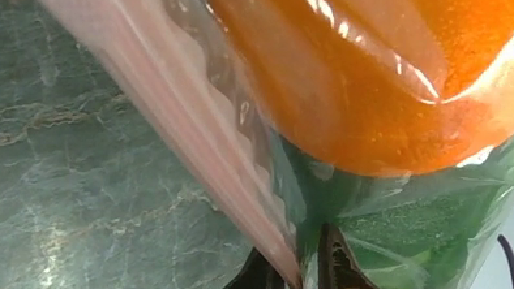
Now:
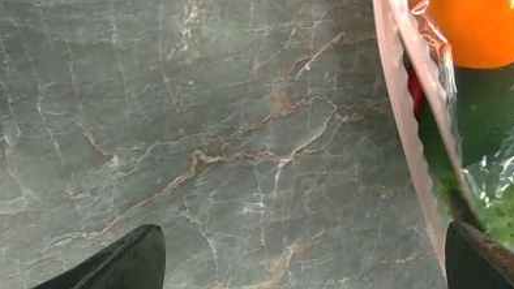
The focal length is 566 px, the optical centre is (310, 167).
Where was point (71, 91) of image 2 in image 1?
out of view
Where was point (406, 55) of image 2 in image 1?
moved
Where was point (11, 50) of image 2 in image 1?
out of view
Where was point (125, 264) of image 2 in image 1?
on the gripper
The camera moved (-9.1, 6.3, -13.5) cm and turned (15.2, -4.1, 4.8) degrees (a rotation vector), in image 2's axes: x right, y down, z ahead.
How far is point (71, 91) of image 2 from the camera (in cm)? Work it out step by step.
Match in image 1: out of view, so can't triangulate
Depth ≈ 17.2 cm
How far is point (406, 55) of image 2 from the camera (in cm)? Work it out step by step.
Match in image 1: it moved, so can't triangulate
Depth ≈ 22.2 cm
